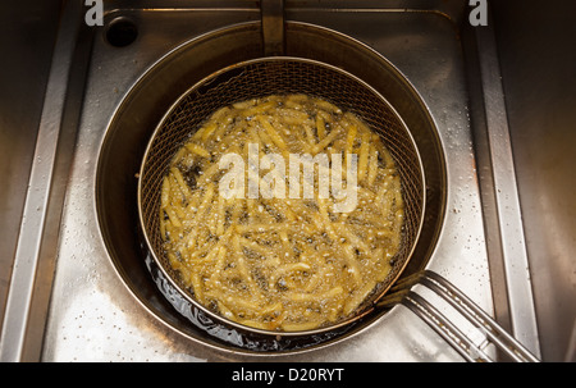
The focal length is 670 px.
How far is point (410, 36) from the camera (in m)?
0.724
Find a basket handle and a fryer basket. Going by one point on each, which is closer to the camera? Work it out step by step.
Basket handle: at (448, 327), depth ≈ 56.4 cm
Fryer basket: at (282, 85), depth ≈ 75.1 cm
Comparison: 56.4 < 75.1
Answer: basket handle
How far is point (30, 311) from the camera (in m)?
0.625
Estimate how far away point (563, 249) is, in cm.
59.6
